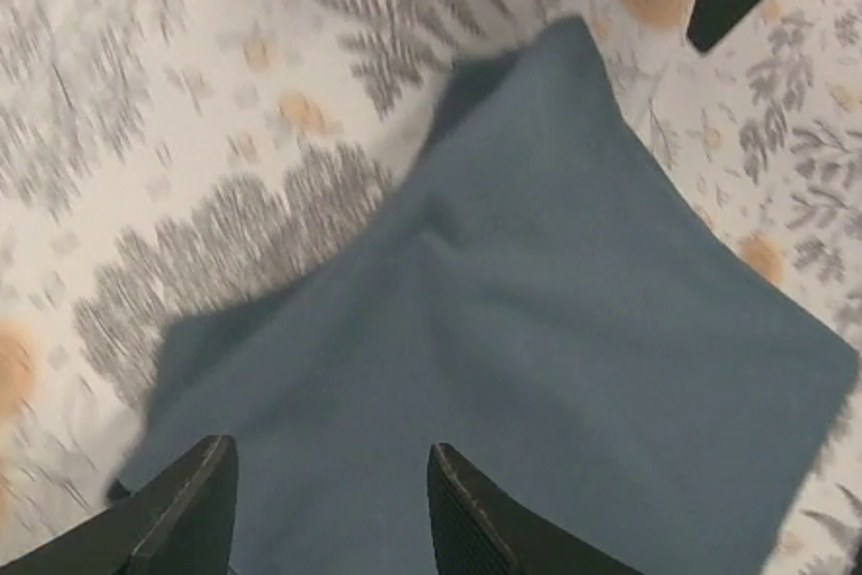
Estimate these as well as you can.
Distance, please: fingertips to the point @ <542, 337>. Answer in mm. Just the number.

141

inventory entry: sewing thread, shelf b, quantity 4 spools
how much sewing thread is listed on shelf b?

there are 4 spools of sewing thread listed.

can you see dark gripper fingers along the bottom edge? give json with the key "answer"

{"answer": "yes"}

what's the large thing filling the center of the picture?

a blue-grey piece of fabric

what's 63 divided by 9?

it's 7

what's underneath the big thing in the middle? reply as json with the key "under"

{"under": "light surface with a leaf and dot print"}

